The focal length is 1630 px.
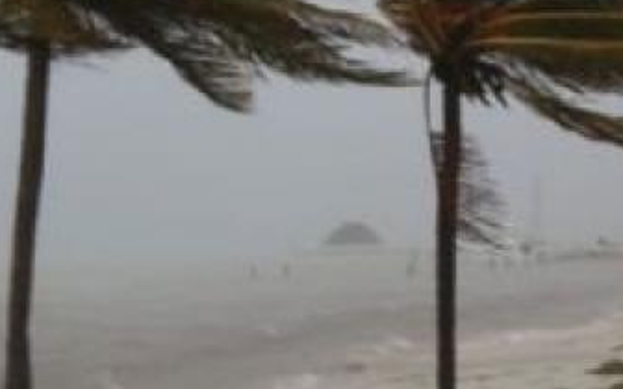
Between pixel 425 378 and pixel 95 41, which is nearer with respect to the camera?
pixel 95 41

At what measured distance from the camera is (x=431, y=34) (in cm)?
1400

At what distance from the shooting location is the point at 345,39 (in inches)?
463

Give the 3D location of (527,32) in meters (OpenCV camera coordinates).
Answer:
(1.86, -1.39, 13.92)

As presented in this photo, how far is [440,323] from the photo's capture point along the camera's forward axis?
48.1ft

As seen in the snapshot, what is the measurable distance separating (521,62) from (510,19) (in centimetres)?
52

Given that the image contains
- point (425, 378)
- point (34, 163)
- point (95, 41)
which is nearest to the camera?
point (95, 41)

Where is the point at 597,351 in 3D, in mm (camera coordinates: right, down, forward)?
(5050, 2761, 28751)

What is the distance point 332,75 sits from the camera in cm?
1164

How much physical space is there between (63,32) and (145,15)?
1717mm

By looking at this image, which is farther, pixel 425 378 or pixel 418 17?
pixel 425 378

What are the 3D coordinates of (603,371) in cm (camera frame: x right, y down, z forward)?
(412, 250, 2303)

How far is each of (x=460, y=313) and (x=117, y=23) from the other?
1666 inches

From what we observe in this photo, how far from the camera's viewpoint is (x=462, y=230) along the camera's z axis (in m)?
14.9

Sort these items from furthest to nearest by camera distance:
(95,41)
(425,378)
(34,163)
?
(425,378)
(34,163)
(95,41)

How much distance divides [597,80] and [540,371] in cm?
1095

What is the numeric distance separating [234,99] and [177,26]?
135 inches

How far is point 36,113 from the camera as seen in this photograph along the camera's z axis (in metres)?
12.5

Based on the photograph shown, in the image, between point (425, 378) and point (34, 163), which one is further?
point (425, 378)

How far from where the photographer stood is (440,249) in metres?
14.6

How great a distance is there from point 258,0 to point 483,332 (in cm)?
3233

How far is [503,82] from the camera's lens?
14.5 meters

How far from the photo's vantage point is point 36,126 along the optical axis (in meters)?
12.5
